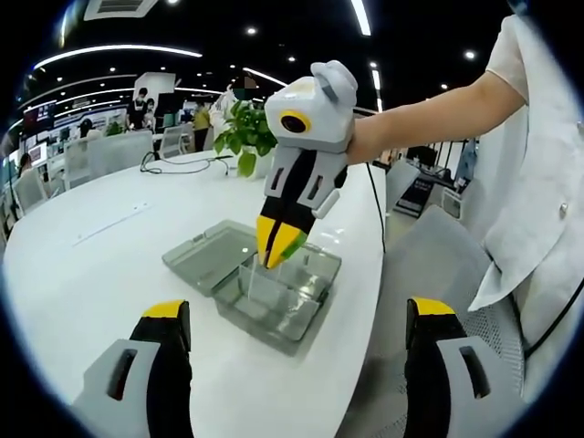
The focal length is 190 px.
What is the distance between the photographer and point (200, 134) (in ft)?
11.64

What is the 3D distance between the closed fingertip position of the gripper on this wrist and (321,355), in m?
0.12

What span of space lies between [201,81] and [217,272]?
5761mm

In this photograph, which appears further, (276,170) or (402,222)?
(402,222)

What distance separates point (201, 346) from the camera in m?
0.17

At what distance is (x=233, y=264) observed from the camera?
0.27 m

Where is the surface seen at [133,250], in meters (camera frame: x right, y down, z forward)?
(-0.310, 0.062, 0.265)

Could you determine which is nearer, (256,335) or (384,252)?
(256,335)

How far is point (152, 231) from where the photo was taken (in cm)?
33.0

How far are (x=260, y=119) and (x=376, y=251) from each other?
58.3cm

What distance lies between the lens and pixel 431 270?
0.23 metres

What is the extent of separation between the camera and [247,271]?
0.751 feet

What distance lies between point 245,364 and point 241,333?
4.2cm

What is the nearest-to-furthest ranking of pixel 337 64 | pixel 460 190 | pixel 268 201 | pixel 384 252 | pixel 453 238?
pixel 337 64 → pixel 268 201 → pixel 453 238 → pixel 384 252 → pixel 460 190

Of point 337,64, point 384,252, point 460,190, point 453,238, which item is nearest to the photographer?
point 337,64

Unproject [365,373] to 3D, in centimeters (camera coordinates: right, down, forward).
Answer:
(8.7, 19.6, 17.0)

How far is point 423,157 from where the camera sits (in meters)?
2.65

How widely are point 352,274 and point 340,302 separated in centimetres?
7.5

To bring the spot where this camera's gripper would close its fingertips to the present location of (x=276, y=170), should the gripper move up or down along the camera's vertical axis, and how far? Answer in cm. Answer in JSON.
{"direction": "up", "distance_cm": 10.9}

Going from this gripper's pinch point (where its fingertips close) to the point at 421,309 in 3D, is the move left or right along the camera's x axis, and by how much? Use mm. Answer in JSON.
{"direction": "right", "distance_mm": 64}

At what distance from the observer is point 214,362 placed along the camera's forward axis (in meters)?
0.15

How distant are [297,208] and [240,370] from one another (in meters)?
0.18

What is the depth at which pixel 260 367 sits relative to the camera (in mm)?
159

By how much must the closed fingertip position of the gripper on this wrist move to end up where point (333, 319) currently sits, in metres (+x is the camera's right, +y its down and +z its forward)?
(0.047, 0.081, 0.118)

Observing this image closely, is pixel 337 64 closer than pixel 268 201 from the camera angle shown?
Yes

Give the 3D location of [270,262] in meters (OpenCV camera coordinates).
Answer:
(-0.024, 0.041, 0.175)

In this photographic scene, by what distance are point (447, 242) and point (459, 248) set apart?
0.03m
